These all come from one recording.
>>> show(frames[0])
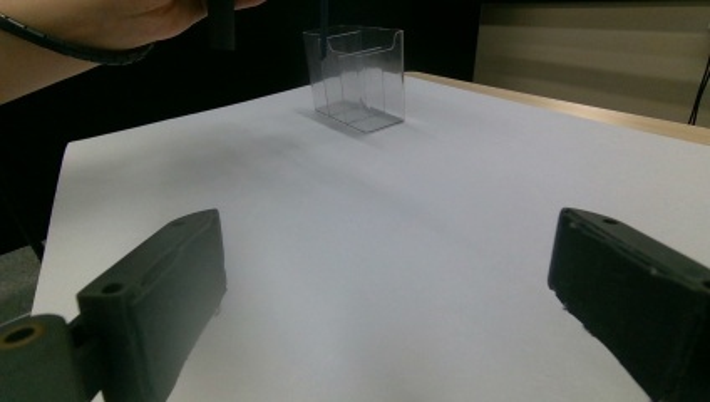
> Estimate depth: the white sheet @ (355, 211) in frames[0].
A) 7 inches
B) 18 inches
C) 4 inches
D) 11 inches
D
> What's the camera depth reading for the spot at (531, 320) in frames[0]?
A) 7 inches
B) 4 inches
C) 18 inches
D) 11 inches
A
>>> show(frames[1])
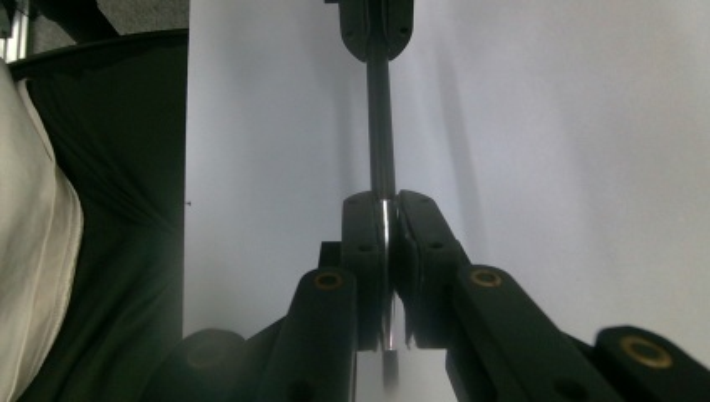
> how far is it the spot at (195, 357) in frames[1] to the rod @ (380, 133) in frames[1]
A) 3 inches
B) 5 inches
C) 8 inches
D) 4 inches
A
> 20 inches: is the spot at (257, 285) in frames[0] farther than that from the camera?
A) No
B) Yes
A
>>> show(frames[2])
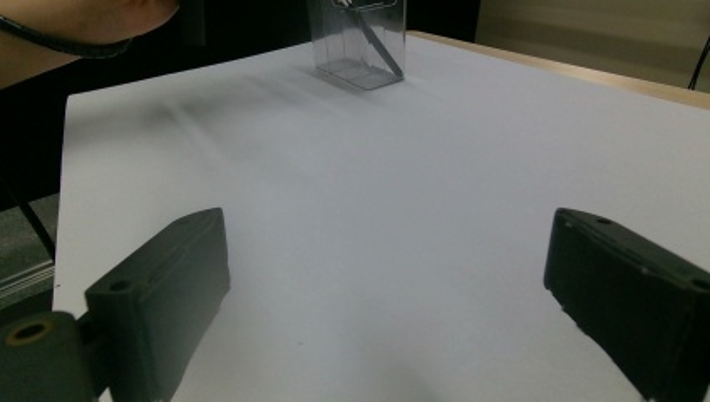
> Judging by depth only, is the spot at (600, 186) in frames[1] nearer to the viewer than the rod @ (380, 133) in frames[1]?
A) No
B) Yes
A
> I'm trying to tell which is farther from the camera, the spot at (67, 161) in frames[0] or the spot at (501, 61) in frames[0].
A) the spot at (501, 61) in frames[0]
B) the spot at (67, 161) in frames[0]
A
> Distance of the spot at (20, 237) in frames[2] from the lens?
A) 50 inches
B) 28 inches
A
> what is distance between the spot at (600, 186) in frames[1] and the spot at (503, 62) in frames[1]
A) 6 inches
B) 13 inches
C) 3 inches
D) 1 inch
C
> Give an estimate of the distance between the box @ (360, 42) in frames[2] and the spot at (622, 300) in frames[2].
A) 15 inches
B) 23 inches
A
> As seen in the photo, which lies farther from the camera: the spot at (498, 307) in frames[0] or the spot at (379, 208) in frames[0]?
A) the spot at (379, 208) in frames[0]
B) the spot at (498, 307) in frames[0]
A
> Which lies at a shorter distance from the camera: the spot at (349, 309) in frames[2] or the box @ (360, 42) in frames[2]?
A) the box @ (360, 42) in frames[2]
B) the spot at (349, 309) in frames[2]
B
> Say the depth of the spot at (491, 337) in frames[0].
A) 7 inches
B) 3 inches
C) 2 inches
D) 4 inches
A
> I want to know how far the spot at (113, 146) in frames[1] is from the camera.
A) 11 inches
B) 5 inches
A
